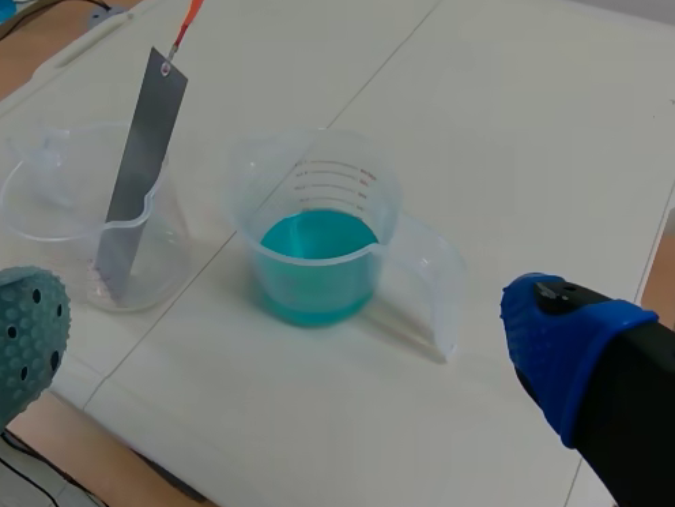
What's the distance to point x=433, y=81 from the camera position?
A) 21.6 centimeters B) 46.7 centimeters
B
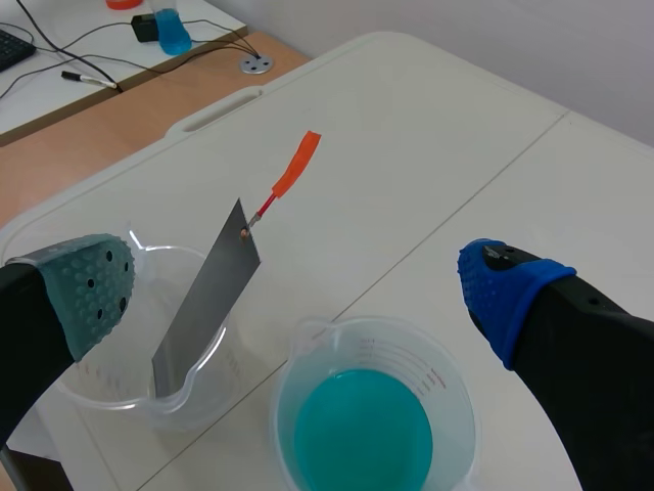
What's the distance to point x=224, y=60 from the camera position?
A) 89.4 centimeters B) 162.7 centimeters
A
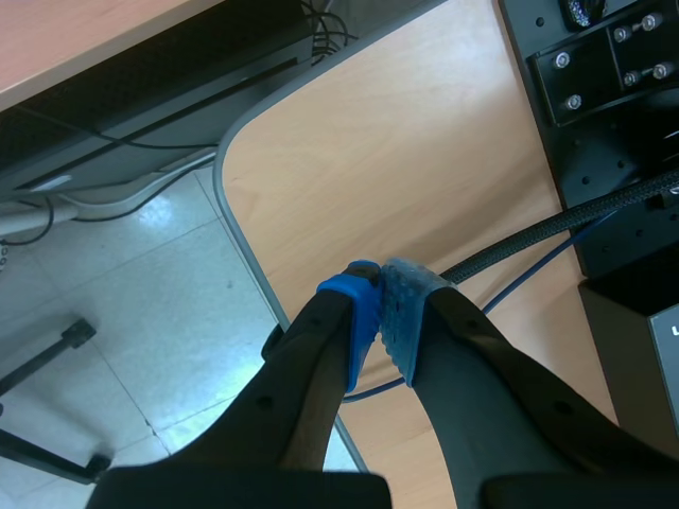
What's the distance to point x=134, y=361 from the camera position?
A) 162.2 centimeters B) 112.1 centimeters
B
